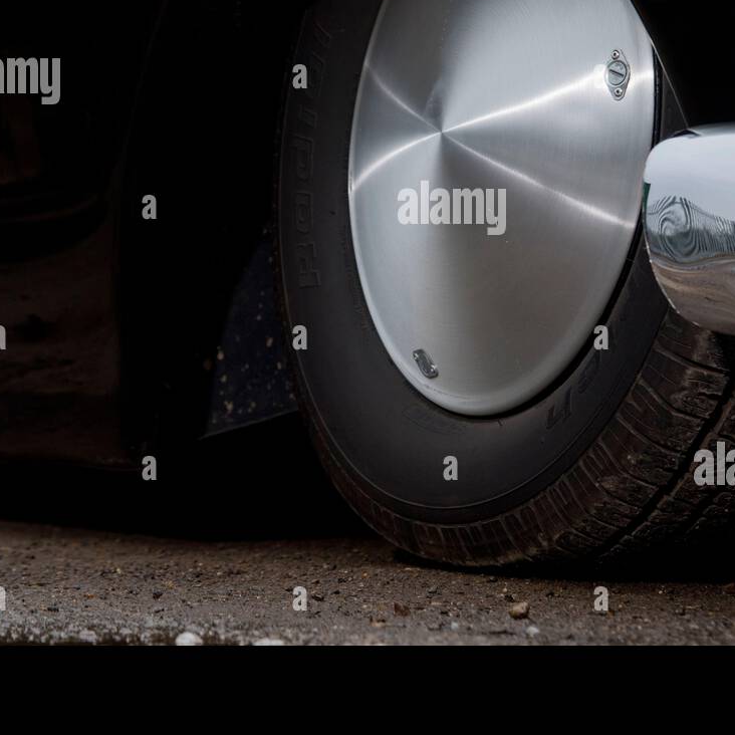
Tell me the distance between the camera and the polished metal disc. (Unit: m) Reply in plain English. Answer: The polished metal disc lies at roughly 1.69m from the camera.
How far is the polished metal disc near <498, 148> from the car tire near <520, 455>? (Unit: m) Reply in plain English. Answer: Between the polished metal disc near <498, 148> and the car tire near <520, 455>, the distance is 0.24m.
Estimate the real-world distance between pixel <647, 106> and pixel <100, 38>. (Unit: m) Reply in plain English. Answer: The distance separating pixel <647, 106> and pixel <100, 38> is roughly 0.47m.
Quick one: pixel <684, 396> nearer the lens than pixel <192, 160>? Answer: Yes
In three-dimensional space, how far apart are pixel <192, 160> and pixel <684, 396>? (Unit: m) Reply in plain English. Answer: From pixel <192, 160> to pixel <684, 396> it is 0.50m.
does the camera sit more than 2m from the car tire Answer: No
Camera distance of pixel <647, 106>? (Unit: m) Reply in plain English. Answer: The picture puts pixel <647, 106> at a depth of 1.59m.
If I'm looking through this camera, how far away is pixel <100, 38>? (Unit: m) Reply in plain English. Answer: The distance between the lens and pixel <100, 38> is 1.78m.
